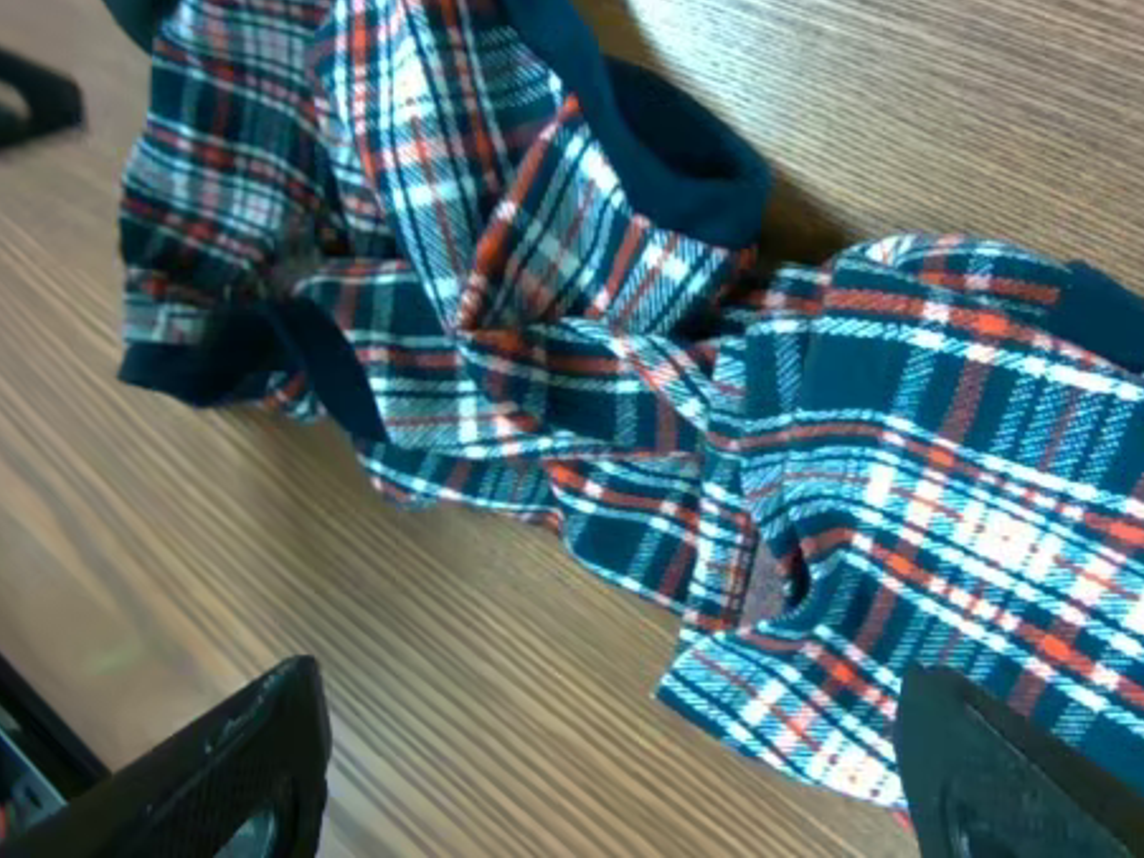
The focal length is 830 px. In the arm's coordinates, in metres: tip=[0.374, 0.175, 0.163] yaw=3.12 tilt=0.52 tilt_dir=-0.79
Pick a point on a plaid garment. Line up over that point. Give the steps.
Plaid garment: at (759, 475)
Where the gripper would land: (826, 498)
Gap right in the image ~ -0.019 m
Gap up in the image ~ 0.005 m
Image right, in the arm's axes = (cos(yaw), sin(yaw)) = (cos(3.12), sin(3.12)) = (-1.000, 0.022)
Image up, in the arm's axes = (-sin(yaw), cos(yaw)) = (-0.022, -1.000)
Move = gap right * image right + gap up * image up = -0.019 * (-1.000, 0.022) + 0.005 * (-0.022, -1.000) = (0.019, -0.005) m
New position = tip + move = (0.374, 0.175) + (0.019, -0.005) = (0.393, 0.170) m
Distance to move = sqrt(0.019**2 + (-0.005)**2) = 0.01965 m
Lined up before moving (within 0.02 m)? 0.01965 < 0.02, so yes
